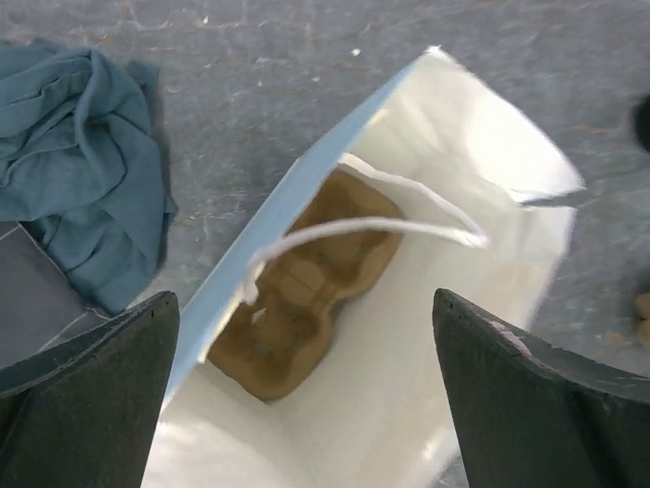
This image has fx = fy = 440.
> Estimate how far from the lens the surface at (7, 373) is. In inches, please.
approx. 3.1 inches
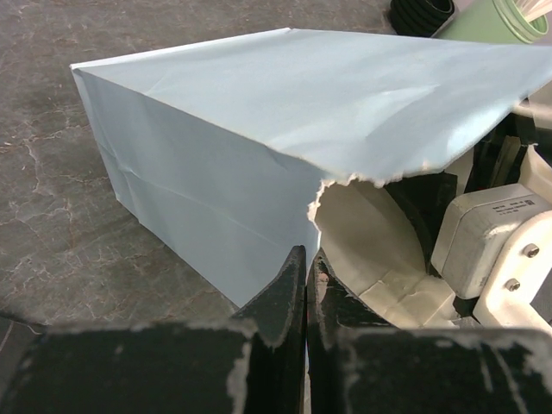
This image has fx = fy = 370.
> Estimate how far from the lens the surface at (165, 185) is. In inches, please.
approx. 9.0 inches
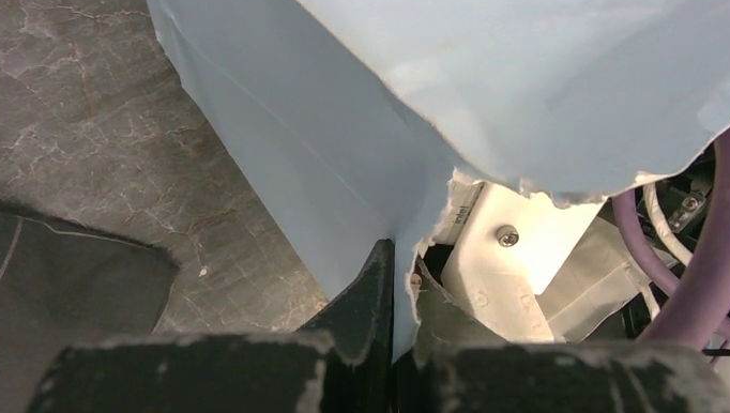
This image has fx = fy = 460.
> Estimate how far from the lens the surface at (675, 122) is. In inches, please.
approx. 3.7 inches
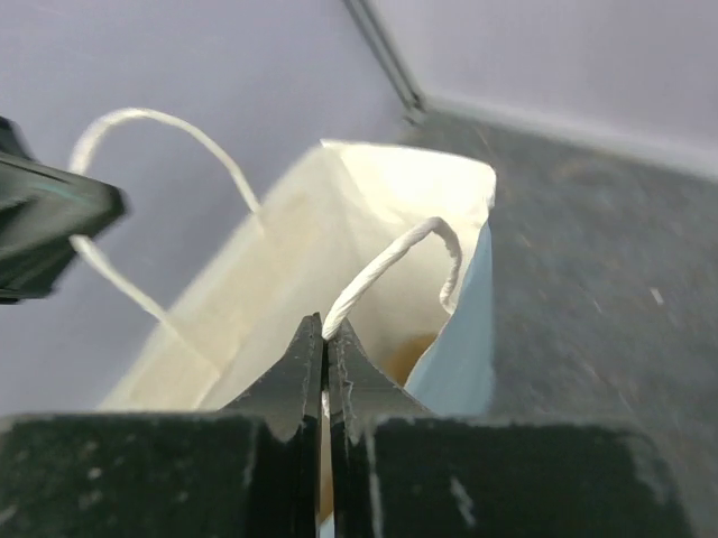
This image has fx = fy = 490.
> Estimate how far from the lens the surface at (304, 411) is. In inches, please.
approx. 3.0 inches
